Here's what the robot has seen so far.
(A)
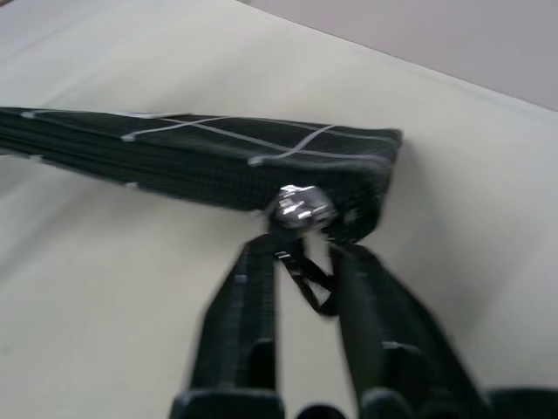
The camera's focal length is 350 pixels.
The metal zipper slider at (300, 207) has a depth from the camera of 9.3 centimeters.
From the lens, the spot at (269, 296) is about 6.7 centimeters away.
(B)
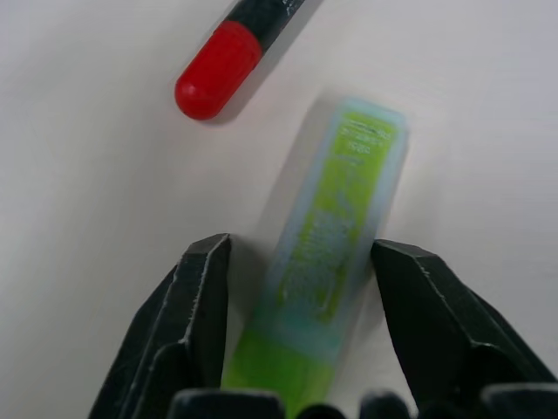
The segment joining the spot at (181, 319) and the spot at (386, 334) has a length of 6.5 centimeters.
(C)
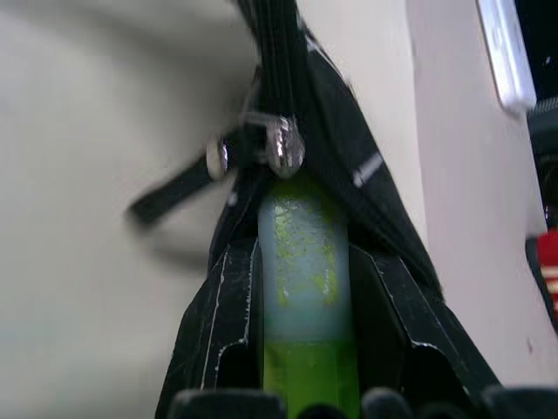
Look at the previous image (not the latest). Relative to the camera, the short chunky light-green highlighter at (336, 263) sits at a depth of 9.7 centimeters.
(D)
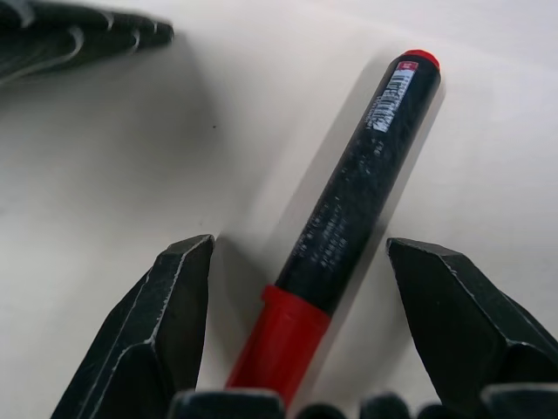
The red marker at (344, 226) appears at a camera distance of 9.4 centimeters.
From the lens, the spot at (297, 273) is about 8.9 centimeters away.
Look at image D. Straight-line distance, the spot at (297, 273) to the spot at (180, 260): 3.1 centimeters.
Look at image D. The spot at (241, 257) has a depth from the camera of 10.6 centimeters.
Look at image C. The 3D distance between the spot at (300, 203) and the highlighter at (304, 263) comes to 1.6 centimeters.
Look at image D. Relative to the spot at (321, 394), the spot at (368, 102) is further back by 3.1 centimeters.
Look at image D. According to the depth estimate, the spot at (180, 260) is 7.5 centimeters from the camera.
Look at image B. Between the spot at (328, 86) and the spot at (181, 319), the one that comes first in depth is the spot at (181, 319).
